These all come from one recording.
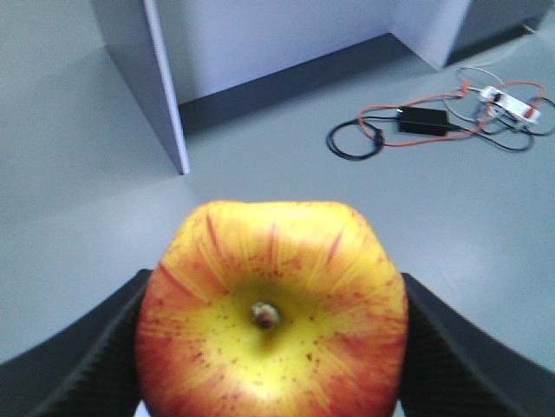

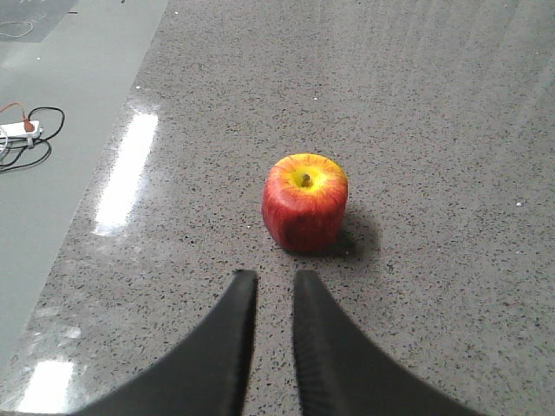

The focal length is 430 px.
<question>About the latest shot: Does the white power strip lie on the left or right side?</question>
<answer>left</answer>
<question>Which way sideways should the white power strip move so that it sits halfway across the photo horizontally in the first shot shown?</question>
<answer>left</answer>
